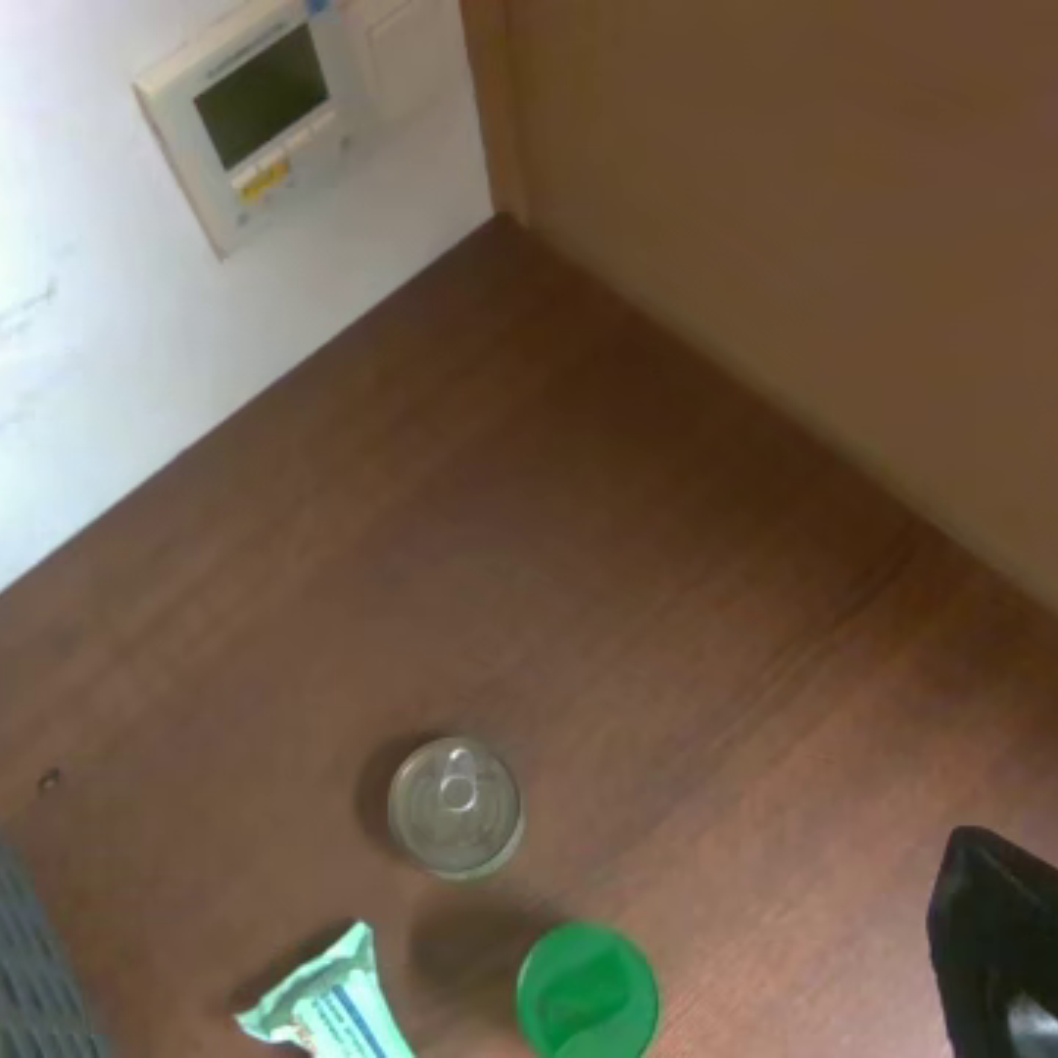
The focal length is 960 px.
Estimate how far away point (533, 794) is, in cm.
56.0
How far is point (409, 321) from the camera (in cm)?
73.9
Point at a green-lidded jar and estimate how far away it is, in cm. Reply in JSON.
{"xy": [586, 980], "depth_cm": 43.6}
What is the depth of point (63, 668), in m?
0.640
